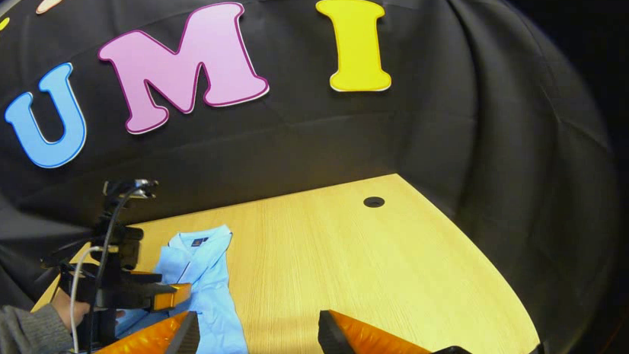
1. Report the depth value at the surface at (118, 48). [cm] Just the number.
37
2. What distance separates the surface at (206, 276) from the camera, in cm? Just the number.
41
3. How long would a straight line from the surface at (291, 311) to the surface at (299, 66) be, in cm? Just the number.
57
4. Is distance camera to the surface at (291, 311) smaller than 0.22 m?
No.
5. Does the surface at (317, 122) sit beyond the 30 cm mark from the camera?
Yes.
